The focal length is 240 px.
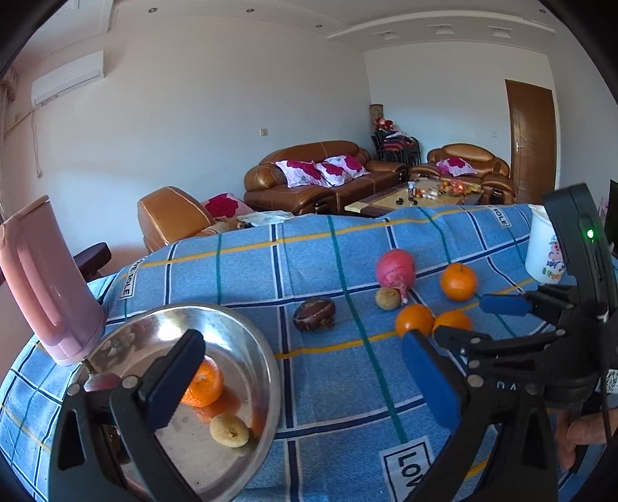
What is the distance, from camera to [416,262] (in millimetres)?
289

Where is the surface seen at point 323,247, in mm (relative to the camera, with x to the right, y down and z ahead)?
(27, -21, 301)

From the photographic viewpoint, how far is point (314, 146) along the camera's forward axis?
9.145ft

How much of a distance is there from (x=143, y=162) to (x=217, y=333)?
2.300 m

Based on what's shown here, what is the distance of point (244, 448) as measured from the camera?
0.433ft

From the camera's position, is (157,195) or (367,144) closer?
(157,195)

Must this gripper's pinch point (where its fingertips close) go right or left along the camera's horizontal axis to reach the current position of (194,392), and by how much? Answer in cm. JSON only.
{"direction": "left", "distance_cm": 8.4}

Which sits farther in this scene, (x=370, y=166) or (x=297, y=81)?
(x=370, y=166)

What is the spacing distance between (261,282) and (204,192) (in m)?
2.319

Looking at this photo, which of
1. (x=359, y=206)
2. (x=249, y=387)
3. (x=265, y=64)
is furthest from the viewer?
(x=265, y=64)

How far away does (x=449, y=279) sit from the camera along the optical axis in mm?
231

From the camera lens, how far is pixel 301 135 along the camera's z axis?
284.5cm

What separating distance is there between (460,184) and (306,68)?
2668 mm

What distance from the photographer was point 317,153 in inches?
108.89

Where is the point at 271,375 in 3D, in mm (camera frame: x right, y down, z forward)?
(-22, 81, 158)

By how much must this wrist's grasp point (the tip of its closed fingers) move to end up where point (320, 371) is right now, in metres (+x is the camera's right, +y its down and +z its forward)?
(0.016, 0.059, 0.061)

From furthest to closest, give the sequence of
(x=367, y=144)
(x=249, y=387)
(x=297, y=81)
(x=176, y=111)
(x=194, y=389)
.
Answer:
(x=367, y=144), (x=297, y=81), (x=176, y=111), (x=249, y=387), (x=194, y=389)

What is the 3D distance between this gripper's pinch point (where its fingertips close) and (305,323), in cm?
9.4

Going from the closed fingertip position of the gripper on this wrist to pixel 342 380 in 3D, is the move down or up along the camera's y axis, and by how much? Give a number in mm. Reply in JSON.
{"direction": "down", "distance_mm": 62}

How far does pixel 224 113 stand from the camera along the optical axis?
6.877ft

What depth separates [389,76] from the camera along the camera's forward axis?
3081 mm

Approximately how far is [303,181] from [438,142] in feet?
8.956

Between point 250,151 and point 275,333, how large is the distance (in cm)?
266.1

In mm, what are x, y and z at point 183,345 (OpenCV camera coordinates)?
(-51, 35, 88)

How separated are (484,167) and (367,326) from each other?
3594 millimetres

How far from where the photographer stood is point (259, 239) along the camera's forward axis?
0.314 m
